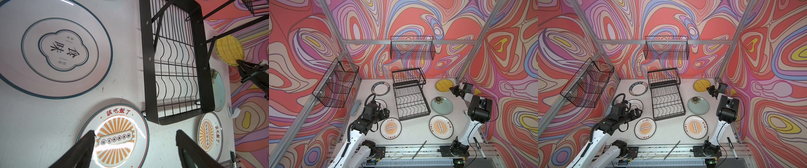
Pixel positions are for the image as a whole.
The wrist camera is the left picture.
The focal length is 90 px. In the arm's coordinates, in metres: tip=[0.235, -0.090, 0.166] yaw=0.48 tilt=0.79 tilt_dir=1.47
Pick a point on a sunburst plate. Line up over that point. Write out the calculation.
Sunburst plate: pixel (116, 138)
Spot straight below the gripper: (104, 115)
Offset right in the picture ≈ 0.034 m
Offset up in the picture ≈ -0.055 m
Picture right, in the arm's axes = (cos(yaw), sin(yaw)) = (cos(0.48), sin(0.48)) = (0.887, 0.462)
Picture up, in the arm's axes = (-sin(yaw), cos(yaw)) = (-0.462, 0.887)
Move = offset right × picture right + offset up × picture up = 0.034 × (0.887, 0.462) + (-0.055) × (-0.462, 0.887) = (0.056, -0.033) m
Goal = tip + move = (0.235, -0.090) + (0.056, -0.033) = (0.291, -0.123) m
Distance to move = √(0.056² + (-0.033)²) = 0.065 m
Lined up before the move (within 0.02 m)? 0.065 ≥ 0.02, so no
